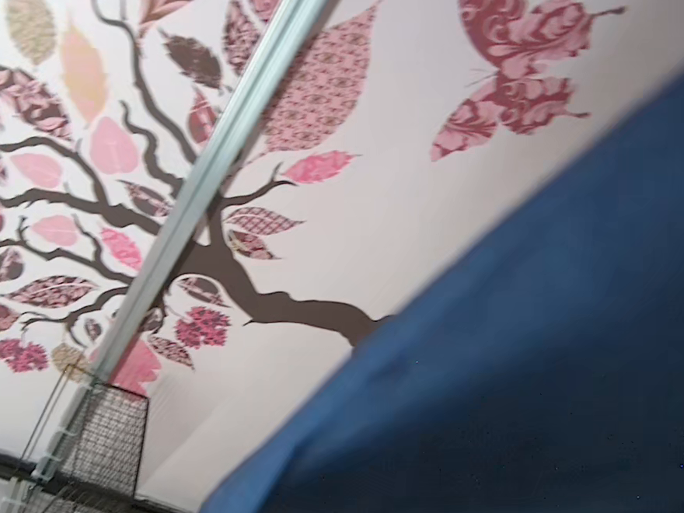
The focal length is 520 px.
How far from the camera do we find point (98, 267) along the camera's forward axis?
620 mm

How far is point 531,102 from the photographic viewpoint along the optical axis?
0.577m

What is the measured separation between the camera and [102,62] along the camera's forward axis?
0.461 m

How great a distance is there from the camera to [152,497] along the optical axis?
0.992 metres

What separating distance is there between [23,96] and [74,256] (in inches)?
8.11

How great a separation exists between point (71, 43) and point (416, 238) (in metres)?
0.434

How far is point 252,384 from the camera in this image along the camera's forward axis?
805 mm

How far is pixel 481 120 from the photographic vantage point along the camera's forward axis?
581 mm

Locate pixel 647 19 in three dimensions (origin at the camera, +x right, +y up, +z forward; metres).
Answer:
(0.253, 0.195, 0.541)

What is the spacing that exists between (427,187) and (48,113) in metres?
0.418

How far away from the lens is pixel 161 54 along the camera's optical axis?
468 millimetres

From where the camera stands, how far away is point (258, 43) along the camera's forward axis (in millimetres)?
446

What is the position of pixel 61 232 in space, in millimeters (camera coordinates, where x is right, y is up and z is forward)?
(-342, 28, 576)

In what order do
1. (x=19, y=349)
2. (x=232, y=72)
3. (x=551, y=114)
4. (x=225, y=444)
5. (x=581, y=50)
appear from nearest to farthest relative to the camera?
(x=232, y=72)
(x=581, y=50)
(x=551, y=114)
(x=19, y=349)
(x=225, y=444)

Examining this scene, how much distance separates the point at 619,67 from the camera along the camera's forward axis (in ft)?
1.855

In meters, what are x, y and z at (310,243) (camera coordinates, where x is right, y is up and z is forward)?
(-0.044, 0.016, 0.652)

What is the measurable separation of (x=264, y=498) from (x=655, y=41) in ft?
1.918

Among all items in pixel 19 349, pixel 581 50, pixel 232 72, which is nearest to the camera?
pixel 232 72

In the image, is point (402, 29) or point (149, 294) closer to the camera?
point (402, 29)

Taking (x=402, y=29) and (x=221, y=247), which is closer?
(x=402, y=29)

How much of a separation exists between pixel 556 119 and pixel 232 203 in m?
0.337

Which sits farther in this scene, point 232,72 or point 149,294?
point 149,294

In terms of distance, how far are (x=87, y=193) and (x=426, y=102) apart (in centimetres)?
37.6
